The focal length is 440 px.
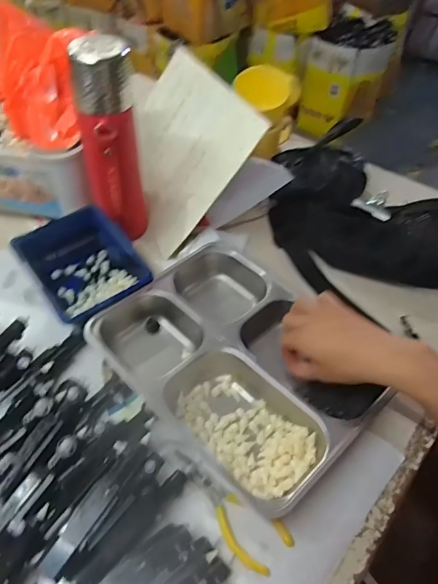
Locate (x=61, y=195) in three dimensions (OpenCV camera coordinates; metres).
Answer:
(-0.207, -0.125, 0.572)

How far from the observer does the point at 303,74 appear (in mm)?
1799

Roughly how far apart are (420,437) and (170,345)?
276 mm

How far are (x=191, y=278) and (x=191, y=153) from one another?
0.179 m

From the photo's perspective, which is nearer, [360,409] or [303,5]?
[360,409]

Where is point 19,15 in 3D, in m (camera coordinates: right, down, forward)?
(-0.248, -0.340, 0.554)

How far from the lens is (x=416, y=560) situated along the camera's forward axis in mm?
1021

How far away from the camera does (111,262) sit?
1.830ft

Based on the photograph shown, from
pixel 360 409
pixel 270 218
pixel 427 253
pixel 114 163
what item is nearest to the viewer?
pixel 360 409

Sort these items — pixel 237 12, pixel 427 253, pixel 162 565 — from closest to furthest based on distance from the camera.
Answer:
pixel 162 565, pixel 427 253, pixel 237 12

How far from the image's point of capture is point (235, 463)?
40.2cm

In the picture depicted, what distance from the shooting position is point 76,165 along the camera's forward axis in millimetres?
545

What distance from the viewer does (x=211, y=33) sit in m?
1.689

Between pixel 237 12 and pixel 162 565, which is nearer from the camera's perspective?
pixel 162 565

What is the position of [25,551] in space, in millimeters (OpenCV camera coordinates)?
(-162, 218, 344)

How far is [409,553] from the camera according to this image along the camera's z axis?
1.029 metres

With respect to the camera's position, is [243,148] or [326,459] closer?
[326,459]

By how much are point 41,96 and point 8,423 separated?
17.26 inches

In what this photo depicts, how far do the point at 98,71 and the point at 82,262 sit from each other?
225 mm

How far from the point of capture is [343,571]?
0.357 meters

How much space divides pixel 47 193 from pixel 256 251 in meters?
0.286

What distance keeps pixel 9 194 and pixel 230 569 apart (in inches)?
20.59

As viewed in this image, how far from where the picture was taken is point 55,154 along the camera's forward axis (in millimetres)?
538
